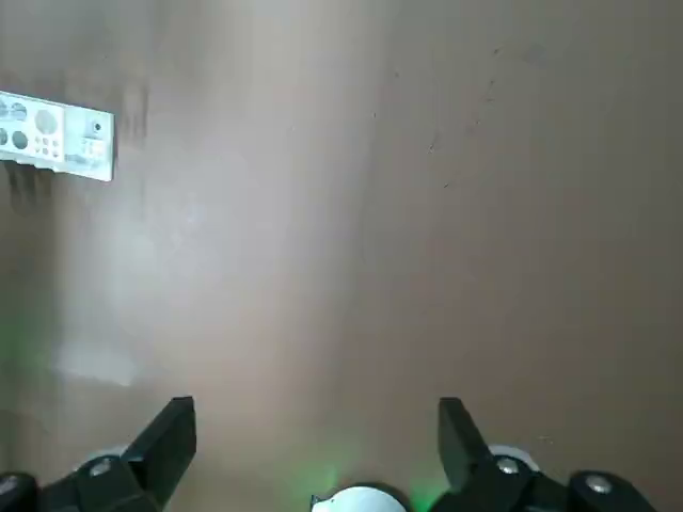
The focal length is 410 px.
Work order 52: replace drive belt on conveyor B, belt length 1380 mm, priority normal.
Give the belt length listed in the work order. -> The listed belt length is 1380 mm.
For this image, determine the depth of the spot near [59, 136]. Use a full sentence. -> Seen from the camera, the spot near [59, 136] lies at a depth of 21.7 inches.
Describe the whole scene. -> A mostly bare, brownish surface with soft reflections and a few small dark marks fills the view. A pale, flat piece with round and small holes juts in from the left edge. Black gripper parts with silver screws show at the bottom, with a rounded white object between them and a faint green glow nearby.
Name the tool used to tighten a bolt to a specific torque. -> A torque wrench
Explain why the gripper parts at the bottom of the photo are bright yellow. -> The gripper parts at the bottom are black, not bright yellow.
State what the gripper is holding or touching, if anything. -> Nothing visible
